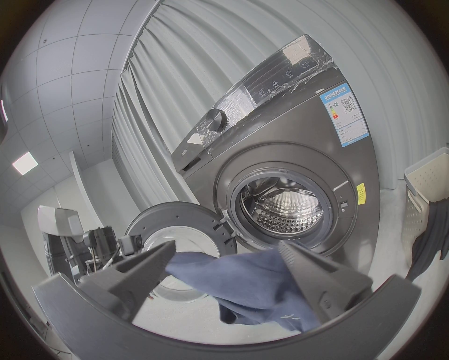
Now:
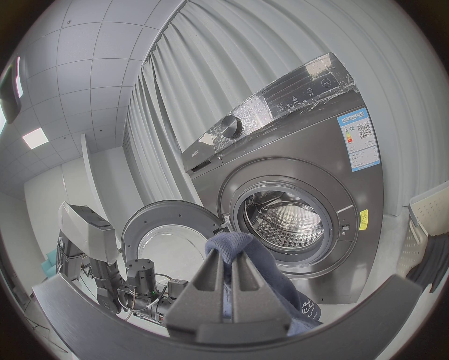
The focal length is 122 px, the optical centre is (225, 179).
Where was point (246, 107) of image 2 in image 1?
[228, 98]
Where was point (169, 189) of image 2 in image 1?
[164, 193]
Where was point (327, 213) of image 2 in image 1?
[323, 193]
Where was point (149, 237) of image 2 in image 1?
[150, 242]
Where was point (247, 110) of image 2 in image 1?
[229, 101]
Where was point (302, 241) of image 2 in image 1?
[303, 225]
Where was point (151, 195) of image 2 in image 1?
[147, 202]
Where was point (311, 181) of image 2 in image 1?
[302, 163]
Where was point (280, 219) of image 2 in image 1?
[279, 207]
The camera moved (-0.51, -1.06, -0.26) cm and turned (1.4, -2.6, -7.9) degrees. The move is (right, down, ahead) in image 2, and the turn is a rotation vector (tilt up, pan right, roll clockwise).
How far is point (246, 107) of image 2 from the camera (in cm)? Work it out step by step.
Match in image 1: (228, 98)
Lens distortion: too large to triangulate
Estimated depth ≈ 27.0 cm
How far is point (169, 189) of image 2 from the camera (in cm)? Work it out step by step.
Match in image 1: (164, 193)
Lens distortion: small
Without the rotation = (164, 193) rotated by (-1.4, 2.6, 7.9) degrees = (169, 188)
Parallax in y = 188 − 189 = -1 px, too small to triangulate
Estimated depth ≈ 150.2 cm
